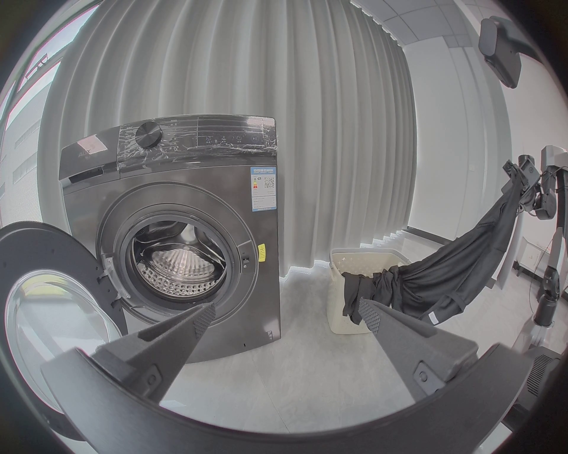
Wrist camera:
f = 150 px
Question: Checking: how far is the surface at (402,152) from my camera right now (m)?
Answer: Maybe 1.410 metres.

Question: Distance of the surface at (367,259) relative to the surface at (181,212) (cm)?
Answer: 82.1 centimetres

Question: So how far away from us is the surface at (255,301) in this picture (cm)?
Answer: Looks like 47.1 centimetres.

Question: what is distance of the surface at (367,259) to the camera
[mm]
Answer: The camera is 735 millimetres from the surface at (367,259).

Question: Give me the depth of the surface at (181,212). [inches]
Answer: I'd say 12.5 inches.

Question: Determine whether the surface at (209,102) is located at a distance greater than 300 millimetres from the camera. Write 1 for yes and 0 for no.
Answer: 1

